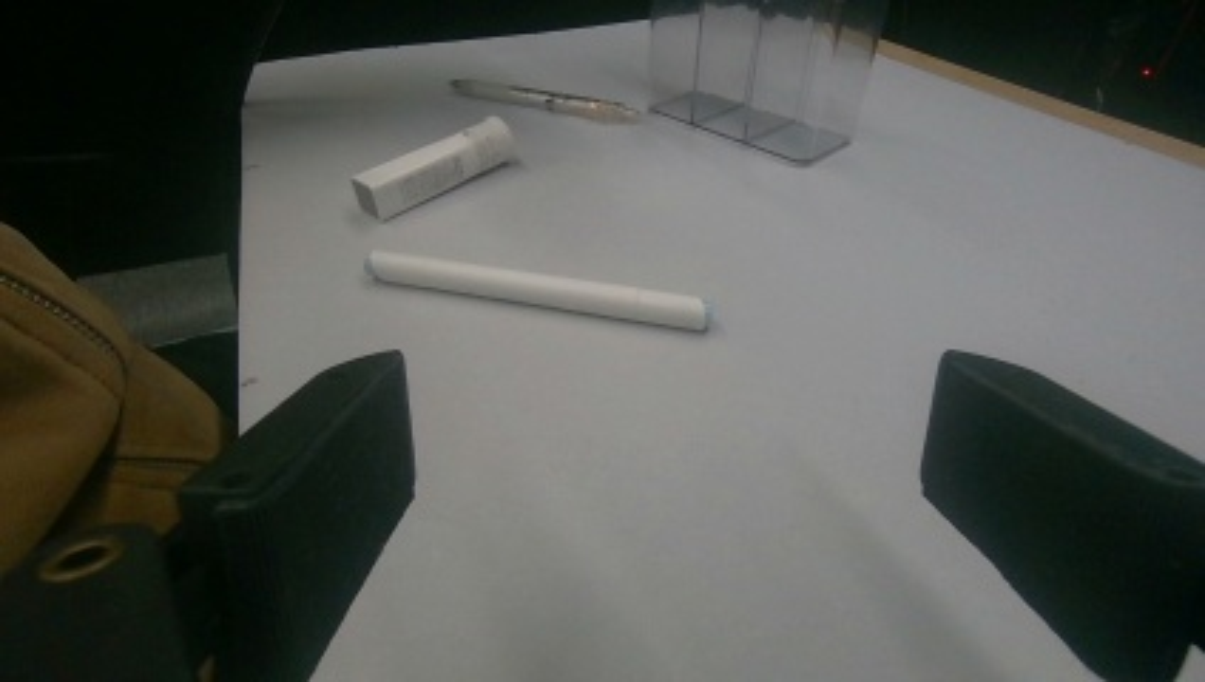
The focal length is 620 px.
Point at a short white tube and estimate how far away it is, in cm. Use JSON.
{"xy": [618, 302], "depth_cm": 24.1}
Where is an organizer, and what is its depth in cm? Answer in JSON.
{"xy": [760, 63], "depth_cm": 34.2}
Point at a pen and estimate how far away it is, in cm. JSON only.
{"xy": [601, 109], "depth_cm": 40.6}
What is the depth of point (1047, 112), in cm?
47.0
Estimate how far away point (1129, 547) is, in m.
0.064
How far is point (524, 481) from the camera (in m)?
0.188
